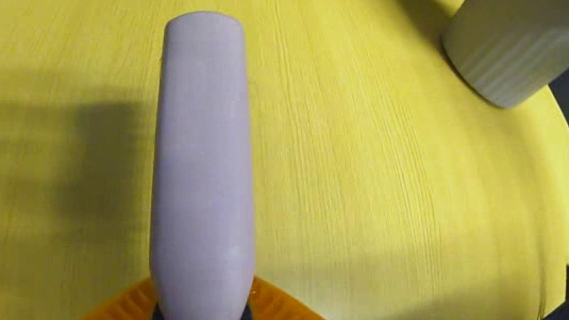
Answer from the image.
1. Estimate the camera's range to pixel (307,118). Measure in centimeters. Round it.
32
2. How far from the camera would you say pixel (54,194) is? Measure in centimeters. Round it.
21
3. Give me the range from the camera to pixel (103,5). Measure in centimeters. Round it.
30
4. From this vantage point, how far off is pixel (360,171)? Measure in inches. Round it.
12
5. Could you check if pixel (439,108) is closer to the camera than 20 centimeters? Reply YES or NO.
NO
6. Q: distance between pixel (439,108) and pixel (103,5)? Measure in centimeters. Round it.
42
